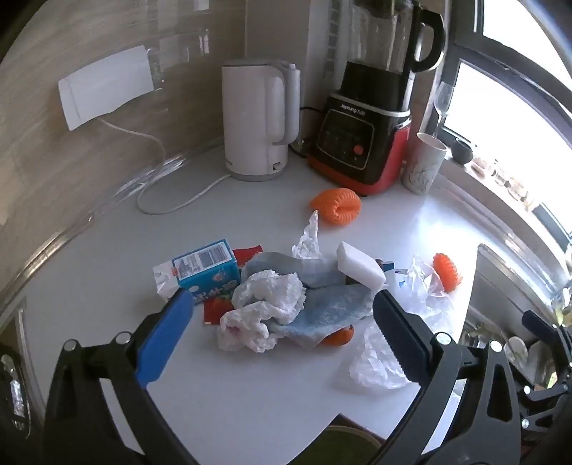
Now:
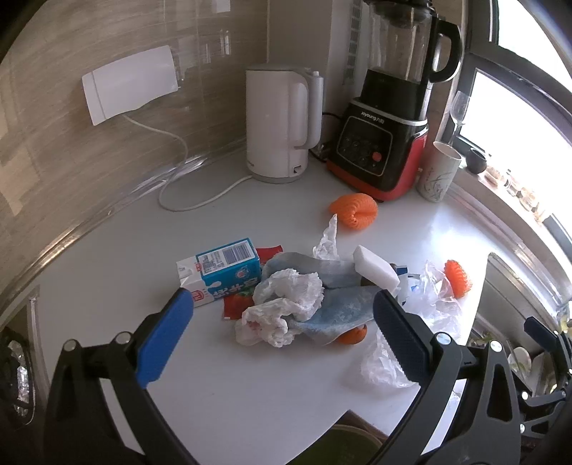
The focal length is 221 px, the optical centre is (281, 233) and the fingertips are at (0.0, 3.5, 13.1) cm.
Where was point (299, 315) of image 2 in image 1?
[280, 319]
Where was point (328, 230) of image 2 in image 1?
[309, 227]
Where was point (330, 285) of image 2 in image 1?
[313, 285]
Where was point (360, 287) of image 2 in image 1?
[345, 286]
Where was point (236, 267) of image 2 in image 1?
[213, 271]
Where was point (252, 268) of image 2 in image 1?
[230, 271]
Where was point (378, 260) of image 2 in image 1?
[362, 257]
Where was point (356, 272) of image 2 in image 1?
[339, 270]
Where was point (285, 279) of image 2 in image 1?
[263, 282]
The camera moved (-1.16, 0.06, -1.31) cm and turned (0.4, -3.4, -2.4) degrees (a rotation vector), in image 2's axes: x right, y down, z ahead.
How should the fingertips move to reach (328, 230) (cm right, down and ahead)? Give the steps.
In image 1: (309, 227)
Lens distortion: small
Corrected for the turn = (309, 227) rotated by (-0.4, 3.4, 2.4) degrees = (323, 230)
Disparity in x = 323 - 328 = -5 px, too small to triangulate
Depth by eye ≈ 32.8 cm
Right of the camera = (x - centre x) * depth / focal length = (328 - 281) * 32.8 / 221 = 7.0 cm
Down from the camera = (y - centre y) * depth / focal length = (230 - 233) * 32.8 / 221 = -0.4 cm
From the fingertips = (right, down, depth) - fingertips = (7.0, -0.4, 32.8) - (0.0, 3.5, 13.1) = (7.0, -3.9, 19.7) cm
Would the fingertips close on that exact spot? no
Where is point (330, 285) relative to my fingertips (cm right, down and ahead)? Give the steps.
In image 1: (313, 285)
Lens distortion: small
Corrected for the turn = (313, 285) rotated by (-0.4, 3.4, 2.4) degrees = (324, 289)
Disparity in x = 324 - 330 = -6 px, too small to triangulate
Depth by eye ≈ 27.3 cm
Right of the camera ≈ 6.2 cm
Down from the camera ≈ 6.7 cm
From the fingertips = (right, down, depth) - fingertips = (6.2, 6.7, 27.3) - (0.0, 3.5, 13.1) = (6.2, 3.2, 14.2) cm
Would the fingertips close on that exact spot? no
